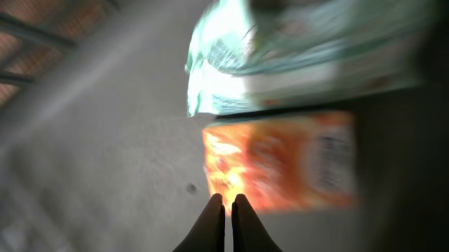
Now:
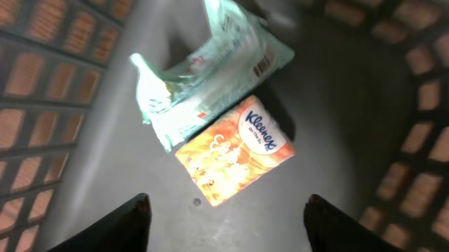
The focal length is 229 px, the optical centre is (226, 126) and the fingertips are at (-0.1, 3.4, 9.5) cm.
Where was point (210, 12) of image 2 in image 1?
out of view
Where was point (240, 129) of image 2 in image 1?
[304, 146]
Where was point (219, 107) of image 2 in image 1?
[295, 101]
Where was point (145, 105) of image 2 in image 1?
[204, 43]
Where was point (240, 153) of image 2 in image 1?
[283, 172]
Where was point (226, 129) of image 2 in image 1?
[288, 136]
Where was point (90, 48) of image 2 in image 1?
out of view
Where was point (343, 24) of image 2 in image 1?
out of view
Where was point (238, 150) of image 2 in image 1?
[284, 168]
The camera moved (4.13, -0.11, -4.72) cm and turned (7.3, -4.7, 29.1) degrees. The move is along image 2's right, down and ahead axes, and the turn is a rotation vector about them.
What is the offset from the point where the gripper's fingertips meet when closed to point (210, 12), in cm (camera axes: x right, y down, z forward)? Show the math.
Match in image 1: out of view, so can't triangulate
Depth ≈ 15.8 cm
Right of the camera = (x - centre x) · depth / focal length = (210 - 226) · 15.8 / 229 = -1.1 cm
Down from the camera = (y - centre y) · depth / focal length = (12 - 126) · 15.8 / 229 = -7.9 cm
From the fingertips = (right, down, depth) - fingertips = (-1.1, -7.9, 15.8) - (-0.1, 3.4, 9.5) = (-1.0, -11.3, 6.3) cm
Would closing now pinch that exact spot? no
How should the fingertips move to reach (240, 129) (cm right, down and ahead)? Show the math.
Match in image 1: (304, 146)
Lens distortion: small
With the camera's turn undone = (304, 146) rotated by (-7.3, 4.7, -29.1) degrees = (333, 128)
Parallax in x = 333 - 240 = 93 px
Pixels from centre = 333 - 226 = 107 px
Depth = (focal length · move right - pixels from centre · move ahead) / parallax = (229 · 4.13 - 107 · (-4.72)) / 93 = (945.77 - (-505.04)) / 93 = 1450.81 / 93 = 15.6 cm
Right of the camera = (x - centre x) · depth / focal length = (240 - 226) · 15.6 / 229 = 1.0 cm
Down from the camera = (y - centre y) · depth / focal length = (129 - 126) · 15.6 / 229 = 0.2 cm
From the fingertips = (right, down, depth) - fingertips = (1.0, 0.2, 15.6) - (-0.1, 3.4, 9.5) = (1.1, -3.2, 6.1) cm
Would closing now pinch that exact spot? no
